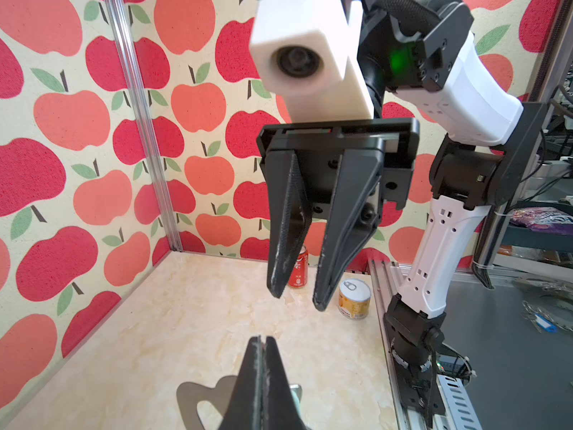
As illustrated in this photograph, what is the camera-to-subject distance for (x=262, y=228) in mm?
858

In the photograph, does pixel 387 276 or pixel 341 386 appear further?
pixel 387 276

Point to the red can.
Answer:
[298, 270]

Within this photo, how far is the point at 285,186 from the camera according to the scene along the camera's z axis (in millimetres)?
141

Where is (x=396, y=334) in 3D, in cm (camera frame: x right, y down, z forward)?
(21.7, 22.6, 51.7)

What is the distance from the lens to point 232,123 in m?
0.720

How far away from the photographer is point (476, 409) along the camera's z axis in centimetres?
47.2

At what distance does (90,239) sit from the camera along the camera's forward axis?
0.609 metres

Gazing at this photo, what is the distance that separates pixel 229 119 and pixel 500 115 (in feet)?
2.017

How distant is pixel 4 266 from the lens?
1.412 feet

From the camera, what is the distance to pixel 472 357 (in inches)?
21.76

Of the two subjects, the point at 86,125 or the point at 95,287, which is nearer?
the point at 86,125

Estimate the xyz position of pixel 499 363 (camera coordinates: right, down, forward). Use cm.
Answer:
(42.8, 28.1, 54.3)

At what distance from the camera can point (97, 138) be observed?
2.024 feet

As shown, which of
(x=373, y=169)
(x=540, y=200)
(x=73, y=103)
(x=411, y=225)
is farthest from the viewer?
(x=540, y=200)

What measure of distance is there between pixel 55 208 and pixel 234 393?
0.710 m

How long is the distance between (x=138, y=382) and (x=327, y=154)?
60.4 centimetres

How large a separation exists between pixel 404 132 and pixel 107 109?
31.84 inches
